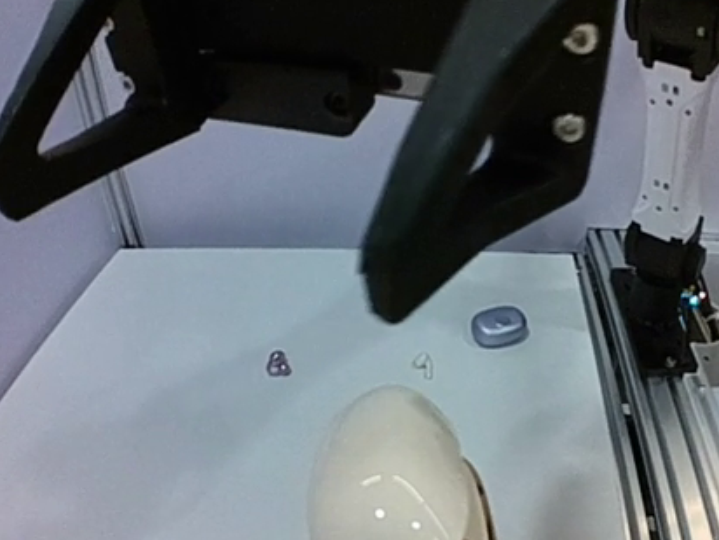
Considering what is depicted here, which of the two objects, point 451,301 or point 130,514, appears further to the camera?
point 451,301

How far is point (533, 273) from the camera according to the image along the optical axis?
758 millimetres

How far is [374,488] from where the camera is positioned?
0.07 meters

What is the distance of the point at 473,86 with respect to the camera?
8.4cm

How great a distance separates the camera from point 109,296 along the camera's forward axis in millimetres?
806

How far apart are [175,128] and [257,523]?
41.6cm

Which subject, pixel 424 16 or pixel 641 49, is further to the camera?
pixel 641 49

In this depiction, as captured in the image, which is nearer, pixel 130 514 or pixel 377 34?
pixel 377 34

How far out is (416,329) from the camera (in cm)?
68.5

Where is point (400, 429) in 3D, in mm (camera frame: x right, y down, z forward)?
(6, 23, 83)

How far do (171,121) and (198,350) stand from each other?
1.868ft

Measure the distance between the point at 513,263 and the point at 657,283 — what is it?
0.711 feet

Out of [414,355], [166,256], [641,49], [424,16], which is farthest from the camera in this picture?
[166,256]

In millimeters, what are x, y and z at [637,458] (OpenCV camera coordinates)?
(261, 178, 498)

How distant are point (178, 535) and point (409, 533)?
1.585ft

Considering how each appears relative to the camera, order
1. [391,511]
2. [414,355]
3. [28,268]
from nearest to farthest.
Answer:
1. [391,511]
2. [414,355]
3. [28,268]

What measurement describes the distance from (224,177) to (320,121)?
75.2 centimetres

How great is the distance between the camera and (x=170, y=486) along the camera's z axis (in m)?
0.52

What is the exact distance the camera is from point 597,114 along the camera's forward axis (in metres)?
0.12

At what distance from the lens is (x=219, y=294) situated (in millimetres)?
784

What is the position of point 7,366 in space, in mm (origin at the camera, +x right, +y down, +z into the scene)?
(-456, 116, 671)

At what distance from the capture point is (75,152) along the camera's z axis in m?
0.13

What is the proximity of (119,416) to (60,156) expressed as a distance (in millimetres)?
552
